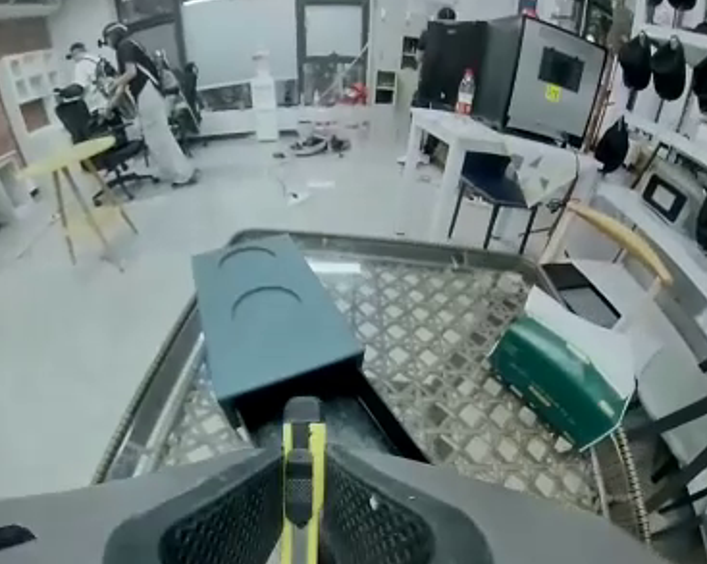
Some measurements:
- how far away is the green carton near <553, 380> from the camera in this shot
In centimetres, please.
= 28.5
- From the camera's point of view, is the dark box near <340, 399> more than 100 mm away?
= Yes
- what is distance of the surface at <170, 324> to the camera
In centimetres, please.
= 116.4
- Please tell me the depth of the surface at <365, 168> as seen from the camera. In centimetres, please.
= 284.9
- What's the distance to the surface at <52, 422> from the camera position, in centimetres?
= 70.1
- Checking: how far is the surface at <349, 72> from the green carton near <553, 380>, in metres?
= 4.417
